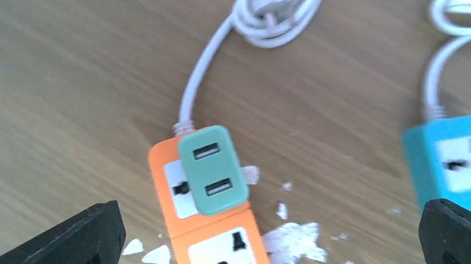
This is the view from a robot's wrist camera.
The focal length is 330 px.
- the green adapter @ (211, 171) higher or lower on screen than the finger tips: higher
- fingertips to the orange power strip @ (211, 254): 11.0cm
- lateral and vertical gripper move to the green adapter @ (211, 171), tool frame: 2.8cm left; 2.4cm down
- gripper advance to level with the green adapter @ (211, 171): 5.7cm
